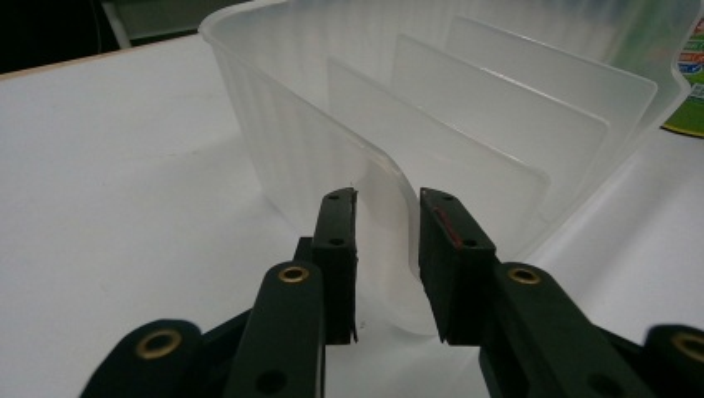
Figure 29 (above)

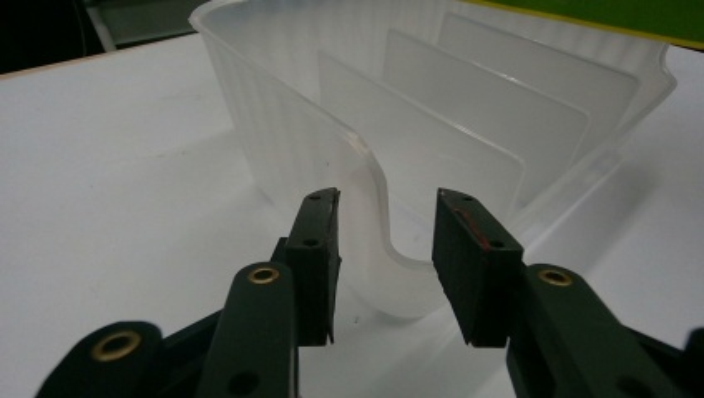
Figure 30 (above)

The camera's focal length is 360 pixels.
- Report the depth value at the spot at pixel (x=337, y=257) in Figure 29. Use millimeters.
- Maybe 75 mm.
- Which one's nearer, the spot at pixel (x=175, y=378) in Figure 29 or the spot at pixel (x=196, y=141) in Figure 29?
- It's the spot at pixel (x=175, y=378) in Figure 29.
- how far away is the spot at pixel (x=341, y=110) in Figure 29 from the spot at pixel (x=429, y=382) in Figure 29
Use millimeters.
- Straight line: 155 mm.
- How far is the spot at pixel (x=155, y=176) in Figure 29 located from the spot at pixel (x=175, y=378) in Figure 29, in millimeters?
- The distance is about 194 mm.
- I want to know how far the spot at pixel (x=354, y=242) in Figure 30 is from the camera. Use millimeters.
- Close to 121 mm.
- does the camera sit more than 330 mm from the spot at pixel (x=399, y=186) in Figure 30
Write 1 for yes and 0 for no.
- 0
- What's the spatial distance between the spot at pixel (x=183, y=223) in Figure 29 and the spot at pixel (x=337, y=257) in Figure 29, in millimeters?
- About 145 mm apart.
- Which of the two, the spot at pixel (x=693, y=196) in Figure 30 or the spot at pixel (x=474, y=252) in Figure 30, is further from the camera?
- The farther one is the spot at pixel (x=693, y=196) in Figure 30.
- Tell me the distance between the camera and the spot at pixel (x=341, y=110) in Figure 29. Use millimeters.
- 222 mm or so.
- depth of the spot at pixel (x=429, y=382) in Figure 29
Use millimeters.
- Depth: 139 mm.
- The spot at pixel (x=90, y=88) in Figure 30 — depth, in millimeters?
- Looks like 282 mm.
